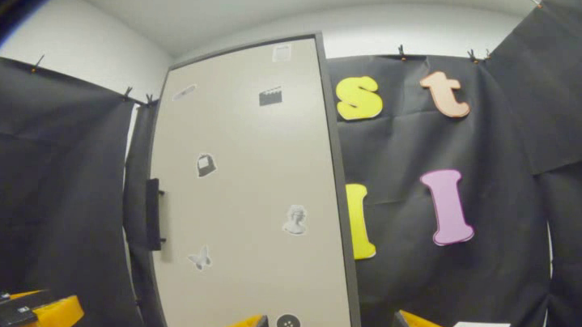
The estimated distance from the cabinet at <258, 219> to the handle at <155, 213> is 0.226 m.
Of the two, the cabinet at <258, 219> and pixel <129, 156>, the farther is pixel <129, 156>.
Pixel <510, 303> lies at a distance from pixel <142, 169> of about 1.913 m.
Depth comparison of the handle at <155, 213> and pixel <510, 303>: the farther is pixel <510, 303>.
